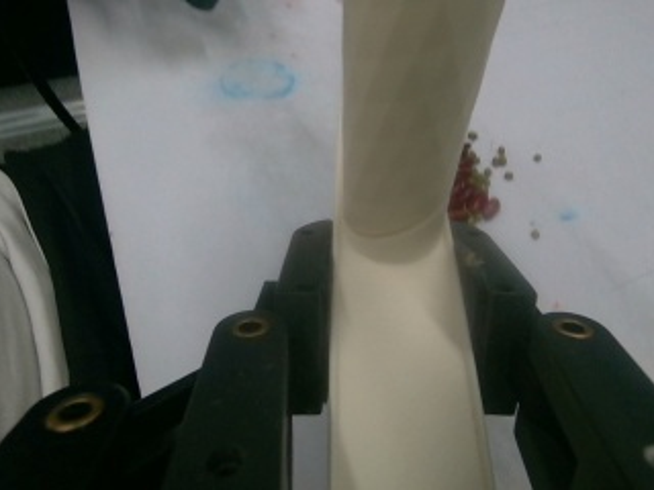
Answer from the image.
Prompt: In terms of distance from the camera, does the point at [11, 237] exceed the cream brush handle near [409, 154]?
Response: Yes

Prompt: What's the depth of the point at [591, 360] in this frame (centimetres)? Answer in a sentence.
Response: Seen from the camera, the point at [591, 360] lies at a depth of 6.2 cm.

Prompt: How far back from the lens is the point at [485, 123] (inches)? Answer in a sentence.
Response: The camera sees the point at [485, 123] at a depth of 11.0 in.

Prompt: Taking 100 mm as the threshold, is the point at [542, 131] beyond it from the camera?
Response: Yes

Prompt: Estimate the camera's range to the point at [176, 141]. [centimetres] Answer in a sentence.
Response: From the lens, the point at [176, 141] is about 26.2 cm away.

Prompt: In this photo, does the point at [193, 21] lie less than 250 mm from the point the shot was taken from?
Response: No

